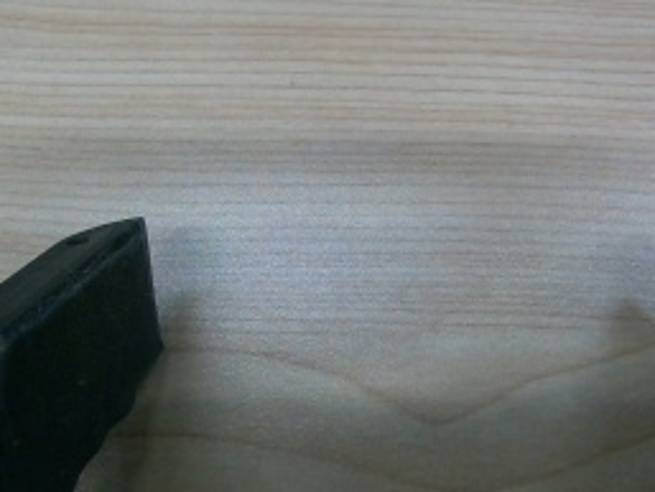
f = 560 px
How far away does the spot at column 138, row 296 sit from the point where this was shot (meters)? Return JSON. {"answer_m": 0.095}
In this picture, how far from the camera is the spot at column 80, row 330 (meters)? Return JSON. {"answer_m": 0.080}
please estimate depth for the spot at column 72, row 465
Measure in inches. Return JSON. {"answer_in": 3.1}
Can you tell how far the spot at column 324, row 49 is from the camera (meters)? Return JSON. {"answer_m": 0.157}
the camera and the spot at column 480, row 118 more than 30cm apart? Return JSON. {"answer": false}
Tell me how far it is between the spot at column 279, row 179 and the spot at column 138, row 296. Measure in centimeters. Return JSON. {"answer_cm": 6.2}
